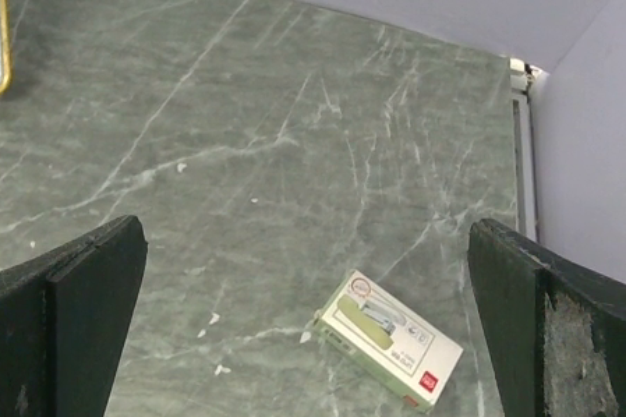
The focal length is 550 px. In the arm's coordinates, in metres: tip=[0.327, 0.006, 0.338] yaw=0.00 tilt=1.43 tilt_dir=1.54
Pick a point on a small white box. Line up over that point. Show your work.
Small white box: pixel (395, 345)
Spot straight below the gripper: (245, 397)
Gap right in the image ≈ 0.113 m
Gap up in the image ≈ 0.037 m
Image right, in the arm's axes = (cos(yaw), sin(yaw)) = (cos(0.00), sin(0.00)) = (1.000, 0.000)
Image up, in the arm's axes = (-sin(yaw), cos(yaw)) = (0.000, 1.000)
Move = gap right * image right + gap up * image up = 0.113 * (1.000, 0.000) + 0.037 * (0.000, 1.000) = (0.113, 0.037) m
Target = tip + move = (0.327, 0.006) + (0.113, 0.037) = (0.440, 0.043) m
Length of the move = sqrt(0.113^2 + 0.037^2) = 0.119 m
Lined up already (within 0.02 m)? 0.119 >= 0.02, so no
